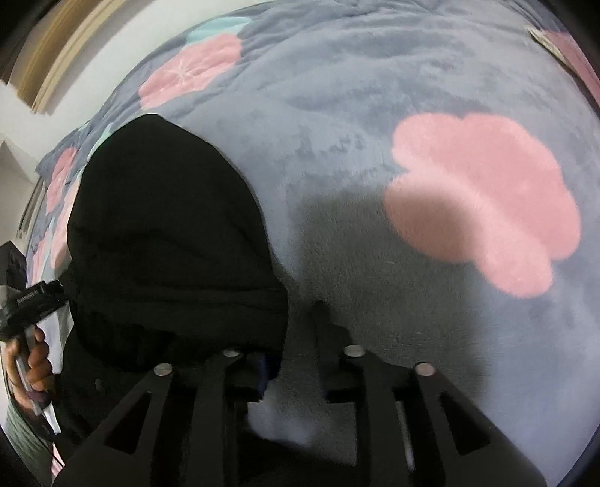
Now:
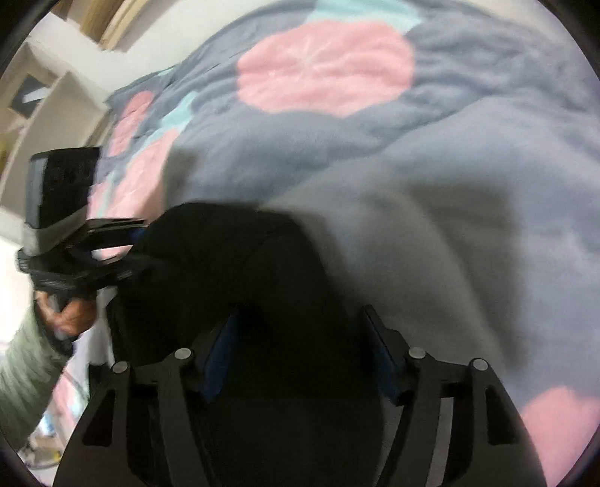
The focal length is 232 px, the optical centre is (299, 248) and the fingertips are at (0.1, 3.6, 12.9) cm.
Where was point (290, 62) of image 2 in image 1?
[172, 77]
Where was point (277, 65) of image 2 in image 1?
[164, 82]
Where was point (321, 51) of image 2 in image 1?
[189, 63]
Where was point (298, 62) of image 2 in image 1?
[176, 75]
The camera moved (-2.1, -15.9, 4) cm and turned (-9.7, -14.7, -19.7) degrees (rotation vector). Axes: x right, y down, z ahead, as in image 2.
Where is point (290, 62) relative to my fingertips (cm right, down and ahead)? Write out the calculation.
Same point in image 1: (172, 77)
Lens distortion: too large to triangulate
Depth ≈ 19.1 cm
Right of the camera ≈ -1.0 cm
Down from the camera ≈ -20.2 cm
From the fingertips = (right, down, depth) - fingertips = (-1.0, -20.2, 19.1) - (0.1, 3.6, 12.9) = (-1.1, -23.8, 6.2) cm
Would closing now pinch that exact spot? no
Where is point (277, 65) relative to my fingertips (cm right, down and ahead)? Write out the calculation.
Same point in image 1: (164, 82)
Lens distortion: too large to triangulate
Depth ≈ 19.8 cm
Right of the camera ≈ -2.4 cm
Down from the camera ≈ -20.4 cm
From the fingertips = (right, down, depth) - fingertips = (-2.4, -20.4, 19.8) - (0.1, 3.6, 12.9) = (-2.5, -24.0, 6.9) cm
Would closing now pinch that exact spot? no
